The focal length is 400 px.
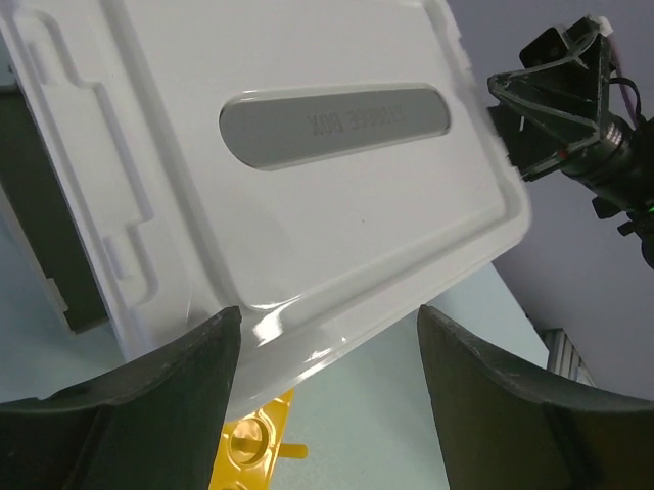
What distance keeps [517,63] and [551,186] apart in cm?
17.8

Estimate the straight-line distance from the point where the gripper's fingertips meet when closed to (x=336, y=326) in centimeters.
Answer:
3.8

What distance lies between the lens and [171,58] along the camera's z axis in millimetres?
168

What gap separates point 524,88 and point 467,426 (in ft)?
0.860

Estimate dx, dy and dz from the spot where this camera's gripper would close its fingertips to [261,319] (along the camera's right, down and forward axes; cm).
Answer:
(-2.7, 1.1, 1.4)

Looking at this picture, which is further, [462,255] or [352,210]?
[462,255]

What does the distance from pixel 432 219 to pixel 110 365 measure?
226 mm

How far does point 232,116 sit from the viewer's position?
18.3cm

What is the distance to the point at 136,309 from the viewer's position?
0.437 feet

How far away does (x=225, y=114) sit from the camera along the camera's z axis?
0.593 ft

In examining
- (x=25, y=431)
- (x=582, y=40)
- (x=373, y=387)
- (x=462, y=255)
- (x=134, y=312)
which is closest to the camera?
(x=25, y=431)

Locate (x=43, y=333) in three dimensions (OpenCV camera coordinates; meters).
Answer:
(-0.171, 0.051, 0.236)

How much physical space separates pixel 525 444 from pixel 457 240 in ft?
0.682

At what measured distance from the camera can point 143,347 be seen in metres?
0.132

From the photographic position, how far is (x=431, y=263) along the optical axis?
0.768ft

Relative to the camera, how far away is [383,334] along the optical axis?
0.417 m

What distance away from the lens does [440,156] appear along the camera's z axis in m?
0.280

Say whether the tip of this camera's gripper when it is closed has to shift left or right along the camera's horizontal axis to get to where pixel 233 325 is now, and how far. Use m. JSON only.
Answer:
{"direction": "left", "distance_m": 0.030}

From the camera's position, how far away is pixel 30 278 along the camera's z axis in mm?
238

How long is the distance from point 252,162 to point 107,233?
0.072 meters

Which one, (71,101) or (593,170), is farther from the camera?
(593,170)

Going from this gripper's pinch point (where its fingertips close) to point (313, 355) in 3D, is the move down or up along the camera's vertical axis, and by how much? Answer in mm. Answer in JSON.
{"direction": "down", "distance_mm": 29}

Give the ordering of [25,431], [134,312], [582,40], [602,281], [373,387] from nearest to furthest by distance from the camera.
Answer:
[25,431] < [134,312] < [582,40] < [373,387] < [602,281]

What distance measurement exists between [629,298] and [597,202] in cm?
33.4

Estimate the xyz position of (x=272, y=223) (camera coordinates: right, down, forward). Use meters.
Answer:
(-0.026, -0.011, 0.181)

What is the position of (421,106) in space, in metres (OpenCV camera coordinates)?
(0.065, -0.102, 0.285)
